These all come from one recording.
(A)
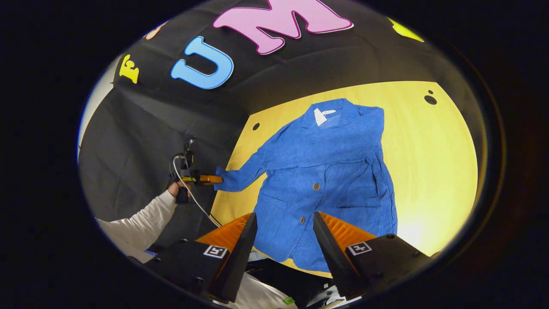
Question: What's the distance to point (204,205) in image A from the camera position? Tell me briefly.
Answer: That's 1006 mm.

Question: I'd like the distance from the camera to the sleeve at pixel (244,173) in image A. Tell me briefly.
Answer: Approximately 654 mm.

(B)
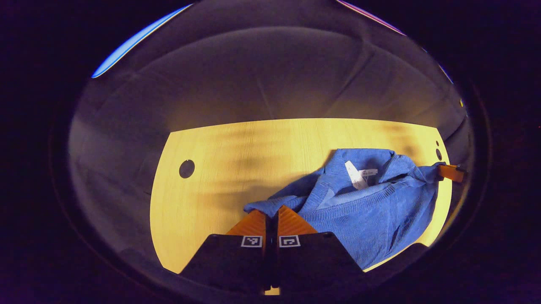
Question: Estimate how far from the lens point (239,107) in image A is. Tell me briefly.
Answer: I'd say 778 mm.

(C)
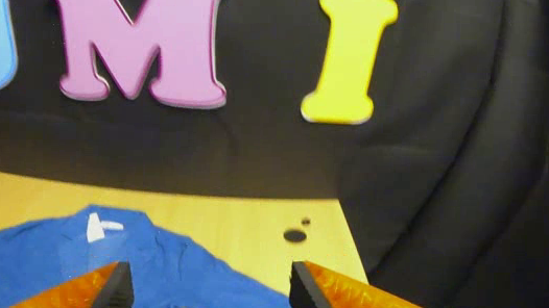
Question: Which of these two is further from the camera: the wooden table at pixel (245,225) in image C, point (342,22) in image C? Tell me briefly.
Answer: I'd go with the wooden table at pixel (245,225) in image C.

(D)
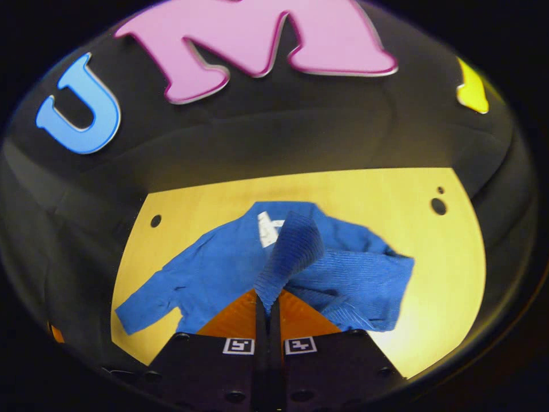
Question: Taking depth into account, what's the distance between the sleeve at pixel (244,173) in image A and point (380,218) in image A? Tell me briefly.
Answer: Roughly 591 mm.

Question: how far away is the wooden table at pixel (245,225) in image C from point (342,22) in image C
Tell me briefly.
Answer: Around 561 mm, point to point.

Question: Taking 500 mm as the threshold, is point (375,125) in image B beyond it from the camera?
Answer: No

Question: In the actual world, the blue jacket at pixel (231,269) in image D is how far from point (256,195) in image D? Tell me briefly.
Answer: Around 231 mm.

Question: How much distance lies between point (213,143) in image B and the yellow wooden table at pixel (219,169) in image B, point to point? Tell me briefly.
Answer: About 80 mm, straight-line.

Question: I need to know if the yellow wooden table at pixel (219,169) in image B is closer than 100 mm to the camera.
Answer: No

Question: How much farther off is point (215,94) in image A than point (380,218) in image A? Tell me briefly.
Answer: Point (215,94) in image A is 433 mm farther back.

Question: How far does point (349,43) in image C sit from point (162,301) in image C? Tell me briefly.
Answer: Roughly 655 mm in a straight line.

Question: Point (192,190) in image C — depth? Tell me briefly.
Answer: 817 mm from the camera.

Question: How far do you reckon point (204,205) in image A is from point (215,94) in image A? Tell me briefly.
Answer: Roughly 990 mm.

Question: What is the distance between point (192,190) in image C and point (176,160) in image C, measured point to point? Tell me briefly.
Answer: ~115 mm

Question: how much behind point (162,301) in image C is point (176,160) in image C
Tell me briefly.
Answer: Point (176,160) in image C sits 219 mm further back.

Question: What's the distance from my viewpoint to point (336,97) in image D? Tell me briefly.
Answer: Maybe 250 mm.

